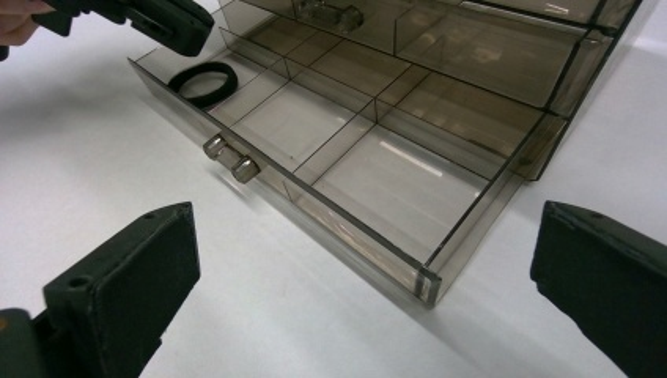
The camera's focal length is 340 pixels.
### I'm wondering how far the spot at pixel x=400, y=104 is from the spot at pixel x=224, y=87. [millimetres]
about 112 millimetres

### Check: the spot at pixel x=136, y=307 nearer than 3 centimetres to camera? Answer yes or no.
no

